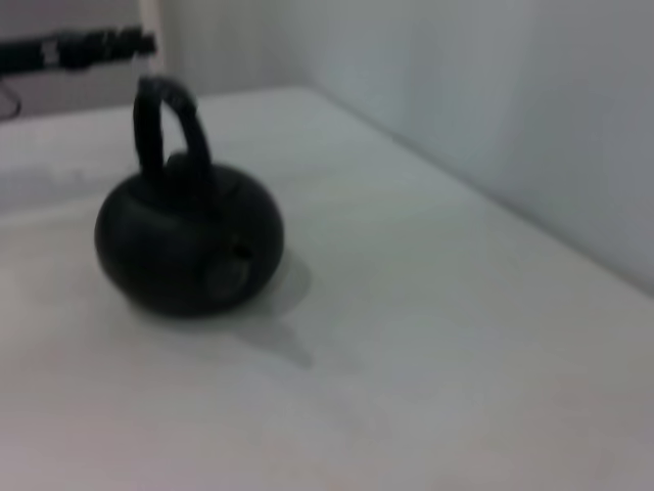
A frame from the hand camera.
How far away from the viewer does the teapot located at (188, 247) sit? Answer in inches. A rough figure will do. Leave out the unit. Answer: 15
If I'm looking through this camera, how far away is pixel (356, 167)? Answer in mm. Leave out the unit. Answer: 653
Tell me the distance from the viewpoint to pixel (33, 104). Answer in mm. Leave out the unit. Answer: 1050
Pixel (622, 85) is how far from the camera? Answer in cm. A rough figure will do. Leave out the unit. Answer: 46
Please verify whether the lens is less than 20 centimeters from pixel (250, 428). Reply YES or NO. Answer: NO
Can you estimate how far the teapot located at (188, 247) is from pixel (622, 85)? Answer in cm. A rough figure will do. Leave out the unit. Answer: 33
